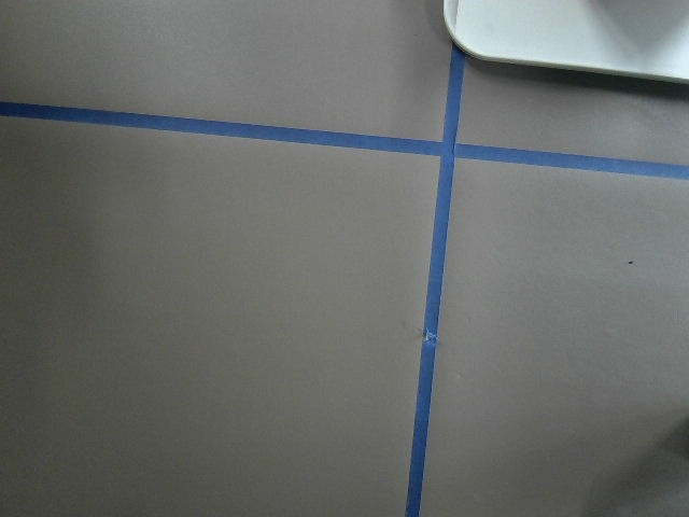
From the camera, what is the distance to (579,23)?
34.9 centimetres

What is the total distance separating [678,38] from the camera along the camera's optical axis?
0.35 meters

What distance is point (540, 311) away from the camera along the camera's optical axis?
35.6 cm

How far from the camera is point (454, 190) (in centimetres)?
35.6

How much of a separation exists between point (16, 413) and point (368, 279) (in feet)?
0.90

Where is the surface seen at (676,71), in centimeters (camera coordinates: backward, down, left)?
(-34.7, -13.3, -23.1)

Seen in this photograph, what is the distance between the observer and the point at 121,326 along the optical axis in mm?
361

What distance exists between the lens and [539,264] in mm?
356

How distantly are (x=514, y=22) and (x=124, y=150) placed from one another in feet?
0.95

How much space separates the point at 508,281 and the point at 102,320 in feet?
0.96

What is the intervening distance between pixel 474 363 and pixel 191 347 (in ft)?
0.67

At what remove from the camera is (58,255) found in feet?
1.18

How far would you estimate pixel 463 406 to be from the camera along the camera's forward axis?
0.36 metres

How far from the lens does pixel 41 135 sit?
35.9 cm

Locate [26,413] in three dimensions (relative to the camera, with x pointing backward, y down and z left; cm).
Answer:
(-36.3, 11.0, 23.2)

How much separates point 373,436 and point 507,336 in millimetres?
120

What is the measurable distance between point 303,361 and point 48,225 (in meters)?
0.21

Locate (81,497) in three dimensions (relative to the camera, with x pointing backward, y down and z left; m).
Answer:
(-0.363, 0.172, 0.192)
